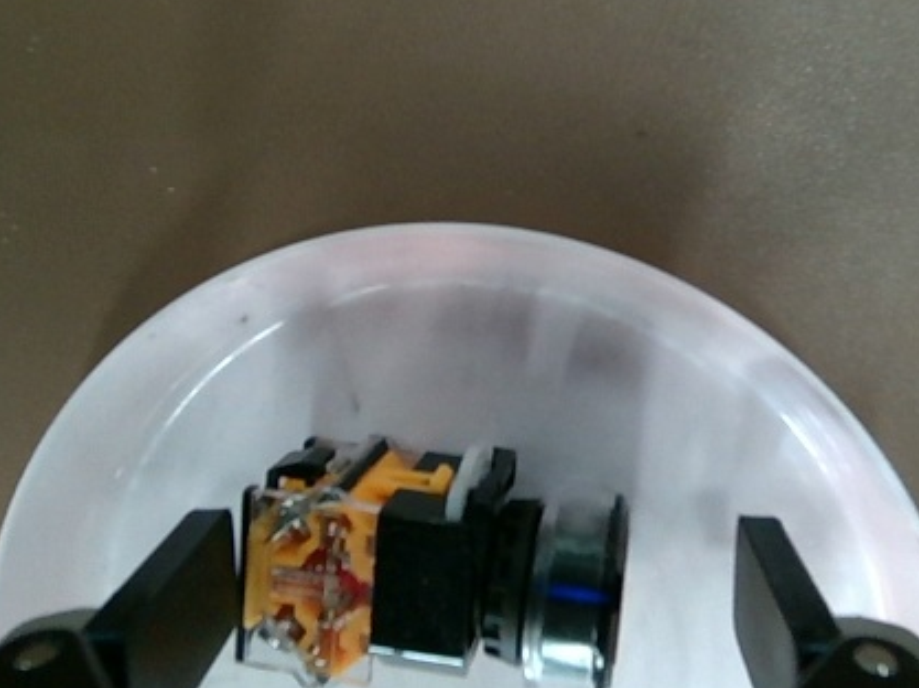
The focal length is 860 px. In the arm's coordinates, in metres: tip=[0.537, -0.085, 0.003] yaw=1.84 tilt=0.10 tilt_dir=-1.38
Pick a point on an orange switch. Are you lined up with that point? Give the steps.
Orange switch: at (413, 576)
Where the gripper would land: (493, 536)
Gap right in the picture ≈ -0.009 m
Gap up in the picture ≈ 0.006 m, after correcting for the viewing angle (in raw pixels, the point is below the landing spot)
Picture right, in the arm's axes = (cos(yaw), sin(yaw)) = (cos(1.84), sin(1.84)) = (-0.266, 0.964)
Picture up, in the arm's axes = (-sin(yaw), cos(yaw)) = (-0.964, -0.266)
Move = gap right × picture right + gap up × picture up = -0.009 × (-0.266, 0.964) + 0.006 × (-0.964, -0.266) = (-0.003, -0.010) m
New position = tip + move = (0.537, -0.085) + (-0.003, -0.010) = (0.534, -0.095) m
Distance to move = √((-0.003)² + (-0.010)²) = 0.010 m
Lined up (within 0.02 m)? 0.010 < 0.02, so yes
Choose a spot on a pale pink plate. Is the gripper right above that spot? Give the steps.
Pale pink plate: at (501, 270)
Where the gripper would land: (493, 536)
Gap right in the picture ≈ 0.002 m
Gap up in the picture ≈ 0.052 m
Picture right, in the arm's axes = (cos(yaw), sin(yaw)) = (cos(1.84), sin(1.84)) = (-0.266, 0.964)
Picture up, in the arm's axes = (-sin(yaw), cos(yaw)) = (-0.964, -0.266)
Move = gap right × picture right + gap up × picture up = 0.002 × (-0.266, 0.964) + 0.052 × (-0.964, -0.266) = (-0.051, -0.012) m
New position = tip + move = (0.537, -0.085) + (-0.051, -0.012) = (0.486, -0.097) m
Distance to move = √((-0.051)² + (-0.012)²) = 0.052 m
Lined up (within 0.02 m)? 0.052 ≥ 0.02, so no
